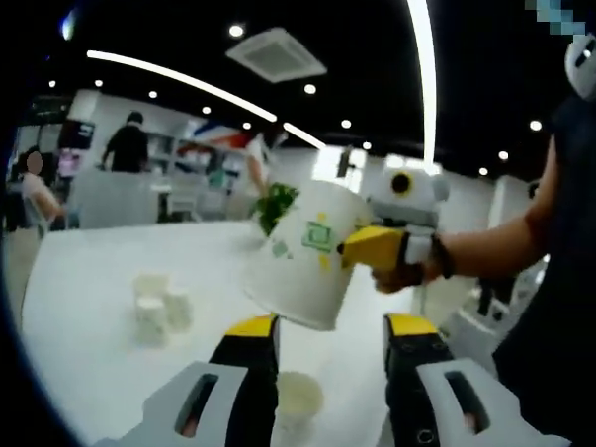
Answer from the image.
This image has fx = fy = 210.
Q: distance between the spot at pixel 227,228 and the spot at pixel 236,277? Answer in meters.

0.616m.

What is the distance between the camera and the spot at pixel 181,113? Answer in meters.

4.182m.

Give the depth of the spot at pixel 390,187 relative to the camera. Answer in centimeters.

21.9cm.

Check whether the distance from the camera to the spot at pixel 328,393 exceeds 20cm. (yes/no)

Yes.

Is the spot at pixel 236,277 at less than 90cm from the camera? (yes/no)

Yes.

